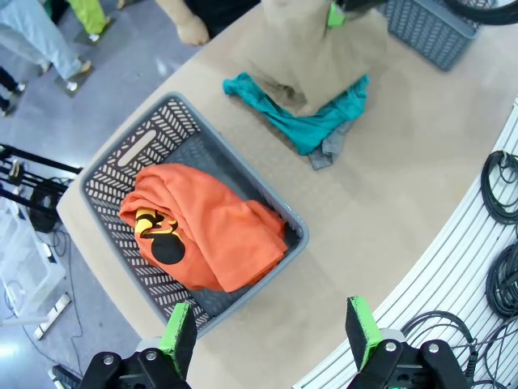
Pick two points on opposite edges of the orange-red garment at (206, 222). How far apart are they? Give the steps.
Real size ~ 16.0 cm
Endpoints: (175, 280), (227, 186)
Size in the image = sqrt((227 - 175)**2 + (280 - 186)**2) = 107 px
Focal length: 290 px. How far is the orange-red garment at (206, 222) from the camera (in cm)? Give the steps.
Distance = focal length * real size / size in the image = 290 * 16.0 / 107 = 43.4 cm
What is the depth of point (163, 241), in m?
0.39
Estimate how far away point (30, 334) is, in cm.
146.1
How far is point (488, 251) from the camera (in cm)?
55.3
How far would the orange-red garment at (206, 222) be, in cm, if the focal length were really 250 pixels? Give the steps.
Distance = focal length * real size / size in the image = 250 * 16.0 / 107 = 37.4 cm
